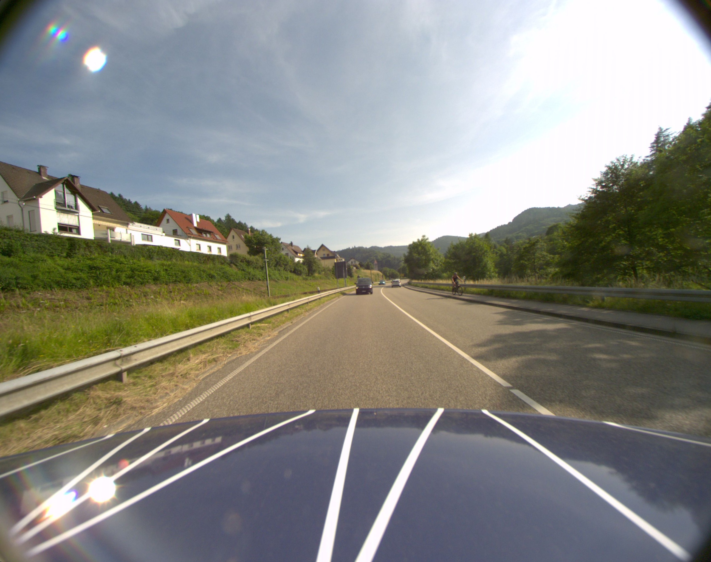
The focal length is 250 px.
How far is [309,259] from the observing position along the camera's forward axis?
208 feet

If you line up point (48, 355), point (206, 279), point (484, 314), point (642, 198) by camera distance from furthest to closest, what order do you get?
point (206, 279) > point (642, 198) > point (484, 314) > point (48, 355)

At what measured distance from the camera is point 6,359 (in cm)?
384

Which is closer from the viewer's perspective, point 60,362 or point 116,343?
point 60,362

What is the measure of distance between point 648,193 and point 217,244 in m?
62.0

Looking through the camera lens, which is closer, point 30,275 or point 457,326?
point 457,326

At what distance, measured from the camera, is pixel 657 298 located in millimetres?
7286

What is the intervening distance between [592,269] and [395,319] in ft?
58.6

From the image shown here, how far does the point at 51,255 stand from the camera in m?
20.9

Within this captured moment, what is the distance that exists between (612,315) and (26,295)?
104 ft

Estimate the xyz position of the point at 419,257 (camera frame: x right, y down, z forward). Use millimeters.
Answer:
(14639, -6140, 58952)

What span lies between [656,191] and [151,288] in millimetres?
38645

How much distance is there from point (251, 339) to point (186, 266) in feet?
104

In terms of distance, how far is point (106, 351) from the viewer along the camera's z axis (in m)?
5.09

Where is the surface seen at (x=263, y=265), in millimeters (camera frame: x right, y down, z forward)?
(-17236, -3318, 46147)

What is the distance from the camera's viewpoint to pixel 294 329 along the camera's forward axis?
29.7 ft

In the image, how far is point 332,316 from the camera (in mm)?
12175

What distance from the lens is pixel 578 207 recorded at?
20965 mm

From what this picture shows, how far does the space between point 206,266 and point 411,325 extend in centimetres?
3474

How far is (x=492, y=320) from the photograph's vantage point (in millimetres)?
9298

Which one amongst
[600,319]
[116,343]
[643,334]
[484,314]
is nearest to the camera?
[116,343]

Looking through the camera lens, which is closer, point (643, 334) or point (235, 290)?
point (643, 334)

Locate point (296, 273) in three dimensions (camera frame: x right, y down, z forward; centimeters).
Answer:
(-1412, -245, 5804)
